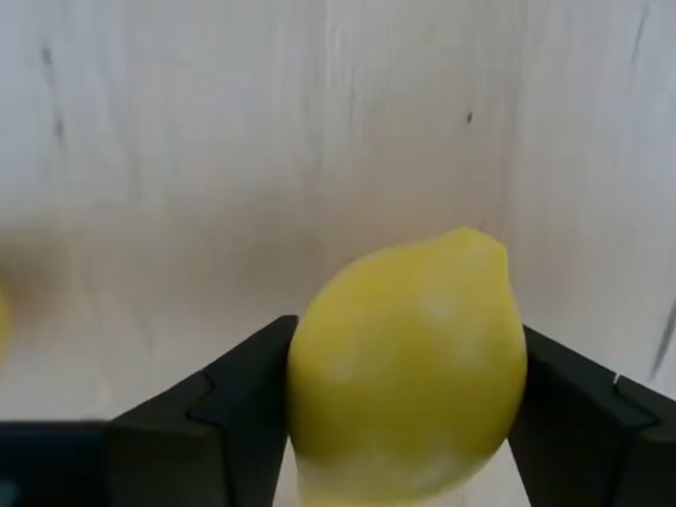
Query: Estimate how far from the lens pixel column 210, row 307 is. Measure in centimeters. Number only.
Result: 12.1
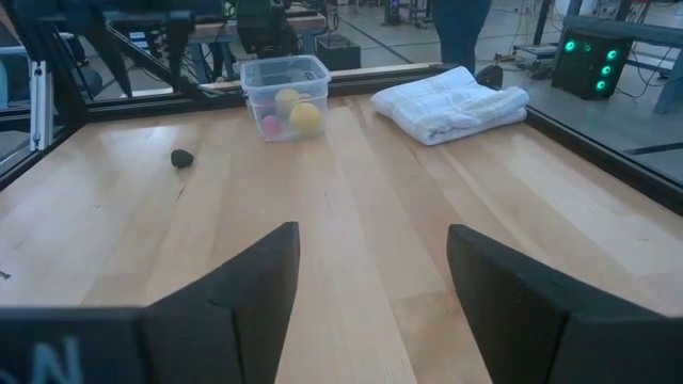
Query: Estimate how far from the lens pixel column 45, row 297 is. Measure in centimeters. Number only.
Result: 27.8
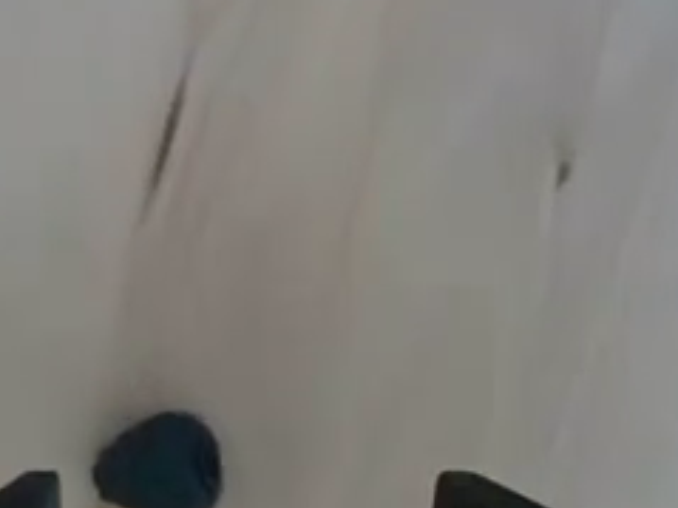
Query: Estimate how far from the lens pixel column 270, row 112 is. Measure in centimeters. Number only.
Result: 20.5
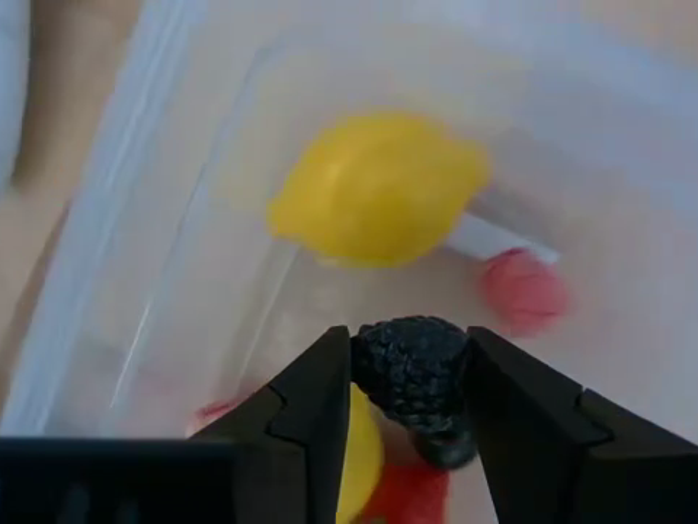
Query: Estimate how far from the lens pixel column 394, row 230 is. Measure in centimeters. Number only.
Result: 12.2
